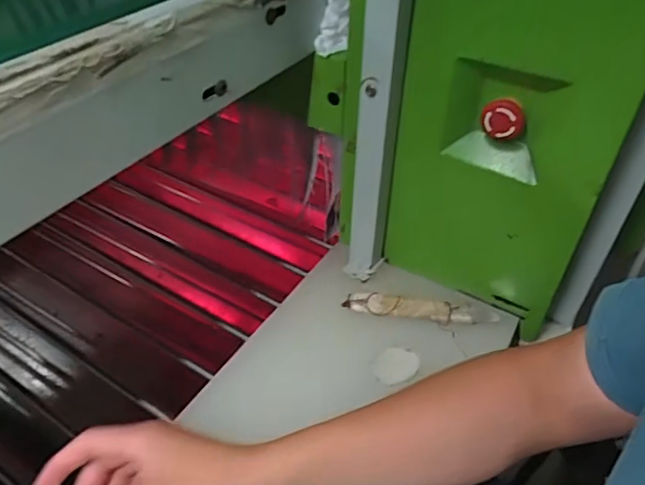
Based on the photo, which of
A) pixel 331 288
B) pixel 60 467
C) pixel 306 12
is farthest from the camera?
pixel 331 288

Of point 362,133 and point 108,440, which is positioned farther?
point 362,133

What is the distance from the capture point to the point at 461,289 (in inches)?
23.72

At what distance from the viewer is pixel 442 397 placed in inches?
17.19

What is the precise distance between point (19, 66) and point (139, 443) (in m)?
0.269

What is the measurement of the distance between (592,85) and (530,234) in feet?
0.526

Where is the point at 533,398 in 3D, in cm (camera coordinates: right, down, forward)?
(16.4, 12.1, 41.5)

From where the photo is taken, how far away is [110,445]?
15.60 inches

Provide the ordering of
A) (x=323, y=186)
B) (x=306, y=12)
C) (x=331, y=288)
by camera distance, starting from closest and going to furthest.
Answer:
1. (x=306, y=12)
2. (x=331, y=288)
3. (x=323, y=186)

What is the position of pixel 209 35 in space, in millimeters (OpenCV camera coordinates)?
(-83, -152, 392)

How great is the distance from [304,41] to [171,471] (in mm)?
389

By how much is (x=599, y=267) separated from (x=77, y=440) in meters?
0.518

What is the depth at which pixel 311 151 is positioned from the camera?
25.02 inches

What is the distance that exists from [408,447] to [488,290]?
0.772 feet

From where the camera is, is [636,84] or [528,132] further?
[528,132]

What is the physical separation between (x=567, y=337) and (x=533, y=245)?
132 mm

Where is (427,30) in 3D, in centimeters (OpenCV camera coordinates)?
(9.6, -19.3, 48.6)

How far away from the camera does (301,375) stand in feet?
1.796

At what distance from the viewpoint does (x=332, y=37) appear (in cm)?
52.4

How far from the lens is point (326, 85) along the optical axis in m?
0.545

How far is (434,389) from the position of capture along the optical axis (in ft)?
1.462

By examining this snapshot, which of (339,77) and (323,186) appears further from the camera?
(323,186)

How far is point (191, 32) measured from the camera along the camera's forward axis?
381 millimetres
